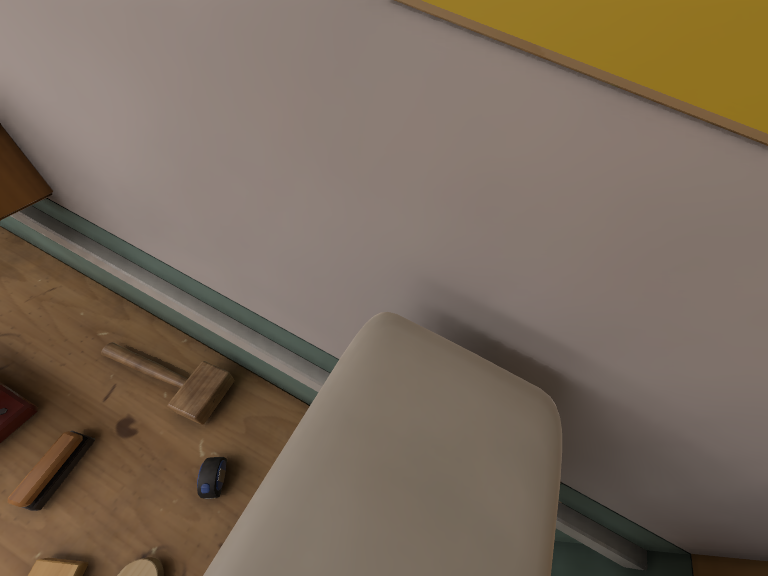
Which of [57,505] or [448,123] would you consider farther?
[57,505]

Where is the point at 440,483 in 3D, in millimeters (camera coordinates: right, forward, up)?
(31, 174, -107)

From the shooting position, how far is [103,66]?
0.28 meters

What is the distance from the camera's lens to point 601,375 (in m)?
0.28

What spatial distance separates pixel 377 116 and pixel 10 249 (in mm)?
1227

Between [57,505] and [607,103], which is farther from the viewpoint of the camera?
[57,505]

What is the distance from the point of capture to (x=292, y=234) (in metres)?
0.34

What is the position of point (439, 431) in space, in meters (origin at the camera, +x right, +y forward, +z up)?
(0.033, 0.190, -0.085)

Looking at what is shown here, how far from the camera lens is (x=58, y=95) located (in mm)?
346

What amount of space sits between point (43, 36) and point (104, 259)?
438mm

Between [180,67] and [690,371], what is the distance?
1.474 ft

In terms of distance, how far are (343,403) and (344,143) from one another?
17.7 centimetres

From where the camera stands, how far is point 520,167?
0.620 ft

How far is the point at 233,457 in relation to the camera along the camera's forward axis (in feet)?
2.30

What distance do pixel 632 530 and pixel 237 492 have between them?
706 millimetres

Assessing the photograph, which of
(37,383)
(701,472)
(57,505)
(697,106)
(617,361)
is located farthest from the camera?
(37,383)

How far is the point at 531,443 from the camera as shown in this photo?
0.20 meters

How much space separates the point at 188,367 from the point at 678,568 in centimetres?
98.3

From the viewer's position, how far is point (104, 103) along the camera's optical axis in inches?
12.62

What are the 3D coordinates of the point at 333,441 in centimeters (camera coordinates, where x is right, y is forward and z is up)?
(-2.8, 17.7, -8.5)

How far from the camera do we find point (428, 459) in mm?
180

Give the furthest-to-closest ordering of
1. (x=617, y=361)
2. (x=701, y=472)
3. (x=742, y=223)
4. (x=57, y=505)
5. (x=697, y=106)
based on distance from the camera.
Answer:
(x=57, y=505) → (x=701, y=472) → (x=617, y=361) → (x=742, y=223) → (x=697, y=106)

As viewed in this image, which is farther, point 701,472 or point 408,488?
point 701,472
